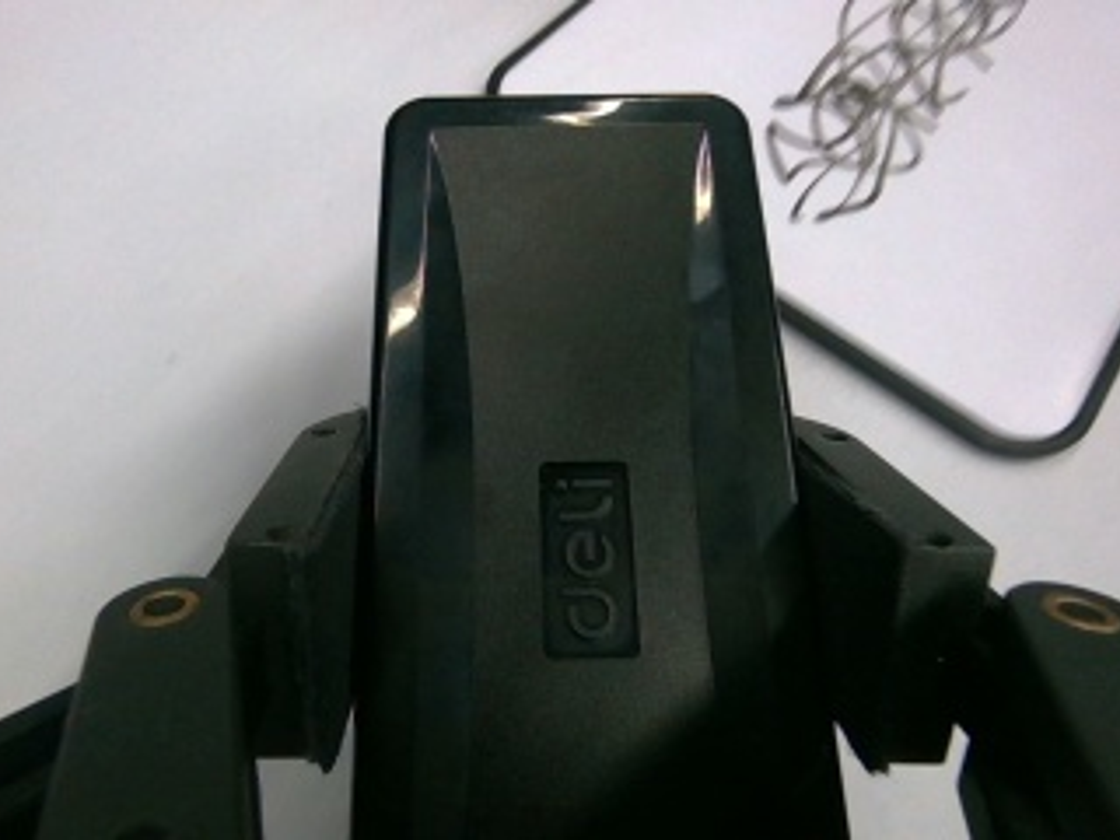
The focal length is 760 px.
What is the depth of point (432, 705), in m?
0.072
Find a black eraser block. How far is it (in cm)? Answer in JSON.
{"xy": [575, 474], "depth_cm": 7.9}
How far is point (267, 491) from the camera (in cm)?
7.4
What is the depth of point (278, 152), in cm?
19.0
